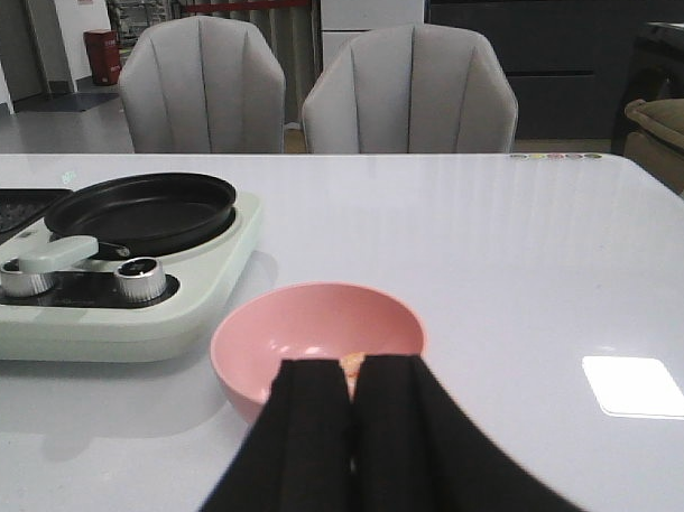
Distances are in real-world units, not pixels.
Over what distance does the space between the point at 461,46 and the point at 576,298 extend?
921 mm

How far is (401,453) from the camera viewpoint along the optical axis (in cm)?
8.6

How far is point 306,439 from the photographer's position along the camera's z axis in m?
0.086

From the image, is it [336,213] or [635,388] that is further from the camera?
[336,213]

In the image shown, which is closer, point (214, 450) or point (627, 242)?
point (214, 450)

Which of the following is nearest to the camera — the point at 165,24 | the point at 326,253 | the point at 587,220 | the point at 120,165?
the point at 326,253

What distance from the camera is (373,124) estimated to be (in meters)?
1.316

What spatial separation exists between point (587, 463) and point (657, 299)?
220 millimetres

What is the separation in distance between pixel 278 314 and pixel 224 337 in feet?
0.164

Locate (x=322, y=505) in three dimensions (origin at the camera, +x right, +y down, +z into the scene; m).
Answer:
(-0.003, 0.033, 0.073)

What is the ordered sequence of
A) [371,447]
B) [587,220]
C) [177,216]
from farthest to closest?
[587,220], [177,216], [371,447]

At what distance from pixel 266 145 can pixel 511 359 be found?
1.437 m

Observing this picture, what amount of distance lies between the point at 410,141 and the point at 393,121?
0.213 ft

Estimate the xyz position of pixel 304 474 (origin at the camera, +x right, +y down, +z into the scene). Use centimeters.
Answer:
(-0.5, 3.1, 7.8)

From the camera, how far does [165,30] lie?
167.5 centimetres

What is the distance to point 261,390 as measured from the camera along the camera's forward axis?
1.166 feet

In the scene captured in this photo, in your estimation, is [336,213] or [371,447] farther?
[336,213]

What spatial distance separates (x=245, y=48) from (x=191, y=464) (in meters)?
1.568

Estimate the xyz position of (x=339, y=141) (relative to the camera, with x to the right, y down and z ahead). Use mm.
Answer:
(-7, -268, 1288)

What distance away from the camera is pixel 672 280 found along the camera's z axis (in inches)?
20.13

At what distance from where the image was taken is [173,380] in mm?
398

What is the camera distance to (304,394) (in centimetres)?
9.8

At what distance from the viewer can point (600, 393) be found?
1.241ft
